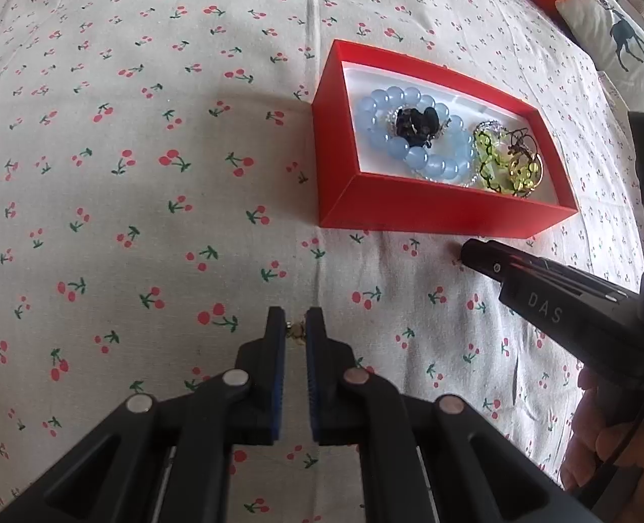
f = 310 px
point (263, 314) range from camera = 14.6 centimetres.
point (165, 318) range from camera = 13.0 centimetres.
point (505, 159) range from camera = 18.1 centimetres.
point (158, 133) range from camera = 14.7 centimetres.
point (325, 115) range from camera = 15.6 centimetres.
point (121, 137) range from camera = 14.1 centimetres.
